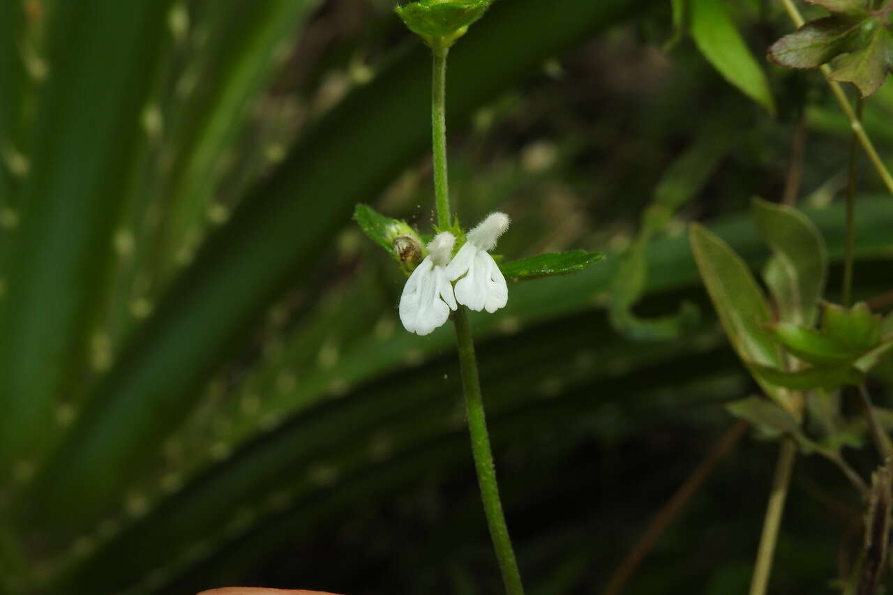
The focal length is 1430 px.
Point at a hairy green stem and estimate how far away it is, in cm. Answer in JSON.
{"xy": [467, 349], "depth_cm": 19.0}
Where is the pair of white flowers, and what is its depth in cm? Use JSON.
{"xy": [446, 270], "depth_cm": 18.7}
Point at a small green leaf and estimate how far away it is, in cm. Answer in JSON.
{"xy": [737, 304], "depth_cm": 24.1}
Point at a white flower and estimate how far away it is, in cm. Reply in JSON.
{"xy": [429, 289], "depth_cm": 18.5}
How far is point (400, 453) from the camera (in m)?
0.359
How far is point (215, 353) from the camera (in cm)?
34.9
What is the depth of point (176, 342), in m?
0.345
